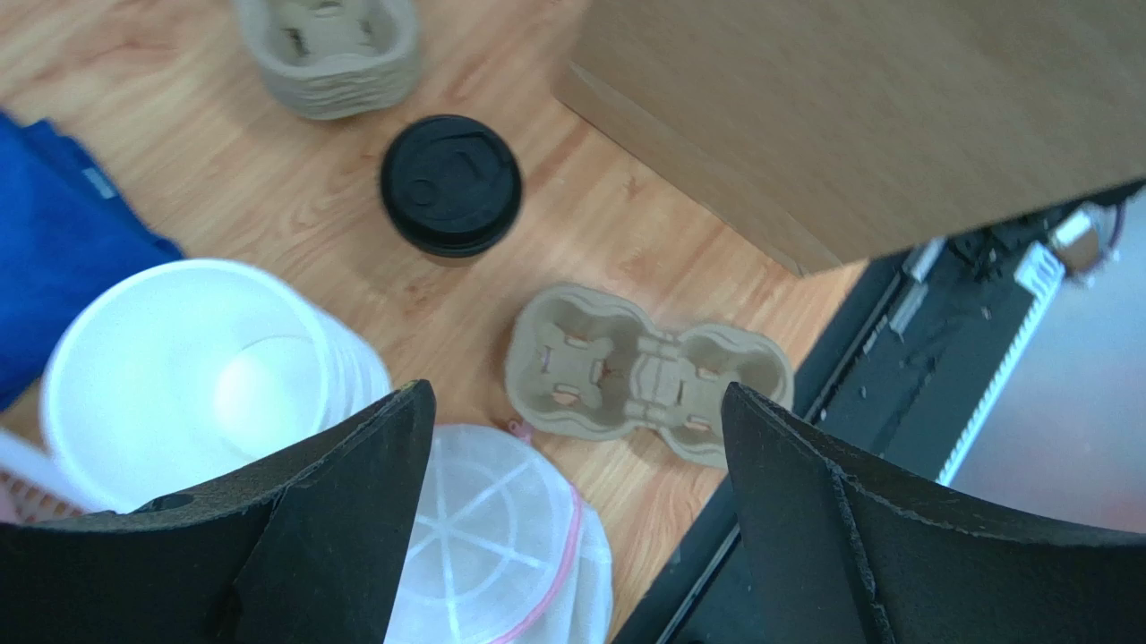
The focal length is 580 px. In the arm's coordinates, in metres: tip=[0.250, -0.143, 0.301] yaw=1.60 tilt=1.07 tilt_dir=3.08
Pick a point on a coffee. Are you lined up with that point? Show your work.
Coffee: pixel (450, 183)
Spot straight below the gripper: (514, 425)
Error right in the picture ≈ -0.048 m
Error up in the picture ≈ 0.139 m
Picture right, in the arm's axes = (cos(yaw), sin(yaw)) = (cos(1.60), sin(1.60)) = (-0.029, 1.000)
Picture up, in the arm's axes = (-sin(yaw), cos(yaw)) = (-1.000, -0.029)
Move = error right × picture right + error up × picture up = -0.048 × (-0.029, 1.000) + 0.139 × (-1.000, -0.029) = (-0.138, -0.052) m
Goal = tip + move = (0.250, -0.143) + (-0.138, -0.052) = (0.112, -0.195) m
Distance to move = √((-0.138)² + (-0.052)²) = 0.147 m
Lined up (within 0.02 m)? 0.147 ≥ 0.02, so no
